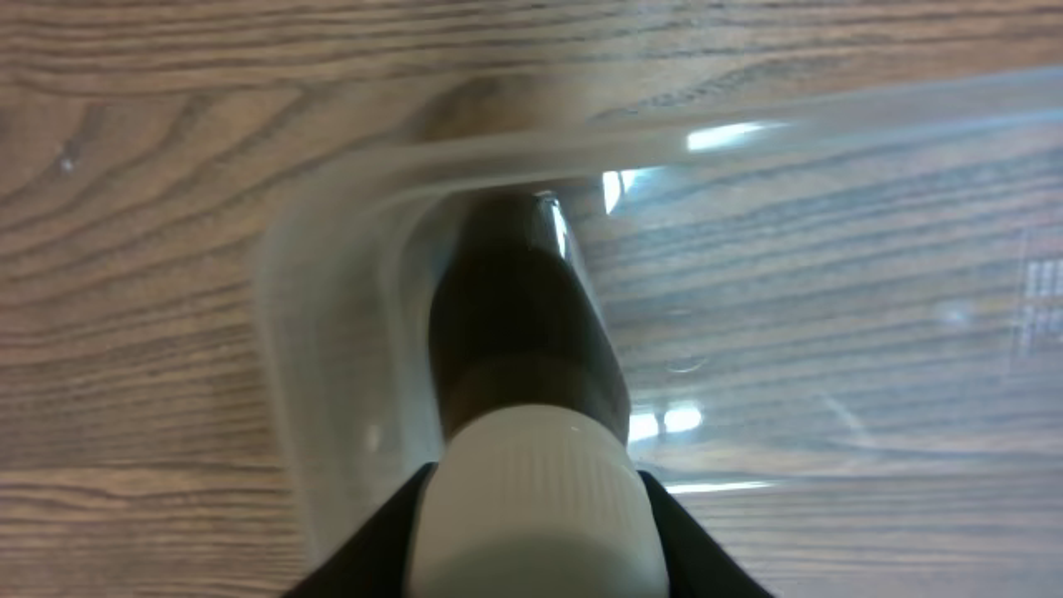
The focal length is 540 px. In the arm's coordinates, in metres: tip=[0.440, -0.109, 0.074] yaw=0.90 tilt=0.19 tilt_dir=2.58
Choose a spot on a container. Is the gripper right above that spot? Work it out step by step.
Container: pixel (818, 235)
Going straight down, the gripper lands at: (536, 338)
Error right in the picture ≈ 0.084 m
Error up in the picture ≈ 0.035 m
Picture right, in the arm's axes = (cos(yaw), sin(yaw)) = (cos(0.90), sin(0.90)) = (0.622, 0.783)
Picture up, in the arm's axes = (-sin(yaw), cos(yaw)) = (-0.783, 0.622)
Move = error right × picture right + error up × picture up = 0.084 × (0.622, 0.783) + 0.035 × (-0.783, 0.622) = (0.025, 0.088) m
Target = tip + move = (0.440, -0.109) + (0.025, 0.088) = (0.465, -0.021) m
Length of the move = √(0.025² + 0.088²) = 0.091 m
Lined up (within 0.02 m)? 0.091 ≥ 0.02, so no
